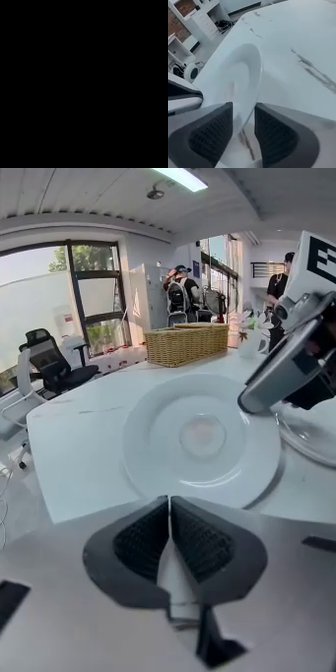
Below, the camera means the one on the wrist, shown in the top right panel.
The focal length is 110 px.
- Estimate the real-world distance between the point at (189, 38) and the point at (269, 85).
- approximately 10.3 feet
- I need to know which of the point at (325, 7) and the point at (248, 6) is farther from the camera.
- the point at (248, 6)
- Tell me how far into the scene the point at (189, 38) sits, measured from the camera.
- approximately 8.3 feet
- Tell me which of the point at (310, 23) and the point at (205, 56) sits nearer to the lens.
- the point at (310, 23)
